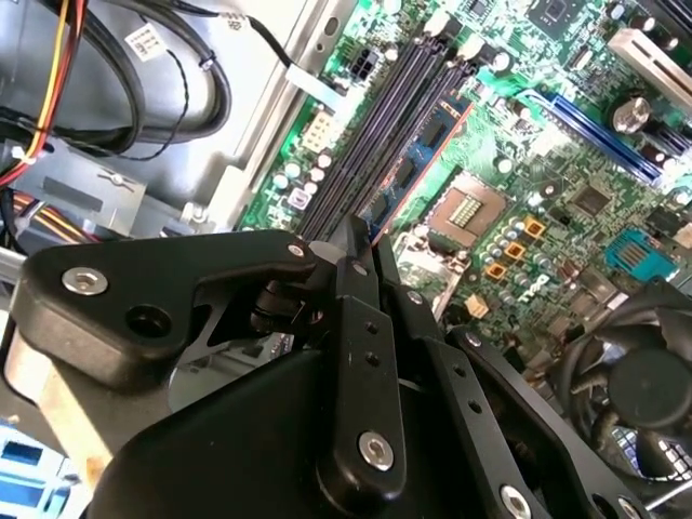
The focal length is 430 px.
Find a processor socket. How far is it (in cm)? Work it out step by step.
Location: (468, 204)
Edge pixels: (450, 238), (484, 185)
Apparent size = √((484 - 450)² + (238 - 185)²) = 63 px
Physical size ≈ 3.9 cm
Depth = focal length × physical size / apparent size = 430 × 3.9 / 63 = 26.6 cm
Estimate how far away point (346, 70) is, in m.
0.22
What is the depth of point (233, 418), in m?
0.07
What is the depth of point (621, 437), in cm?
23.1
